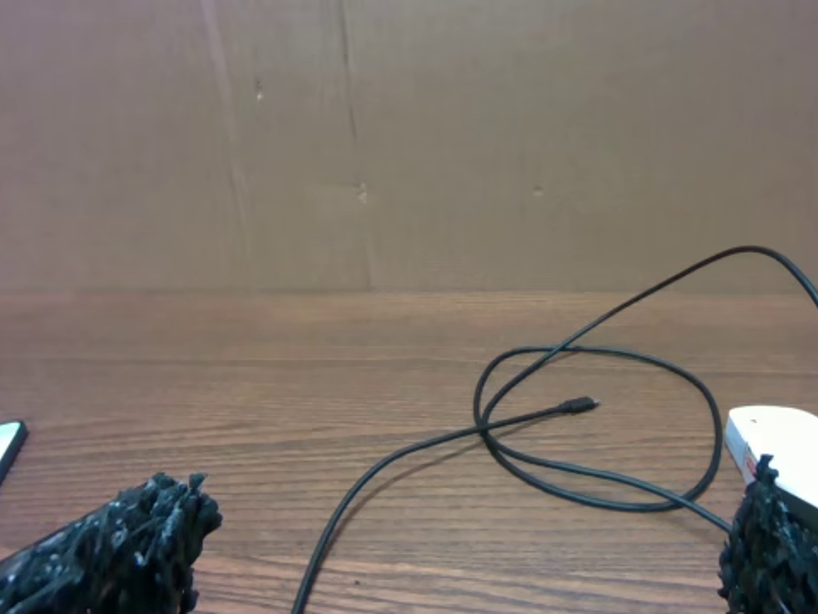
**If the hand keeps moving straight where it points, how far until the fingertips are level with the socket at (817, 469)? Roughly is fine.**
About 153mm

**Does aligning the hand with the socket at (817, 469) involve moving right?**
Yes

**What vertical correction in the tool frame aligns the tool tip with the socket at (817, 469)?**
125mm down

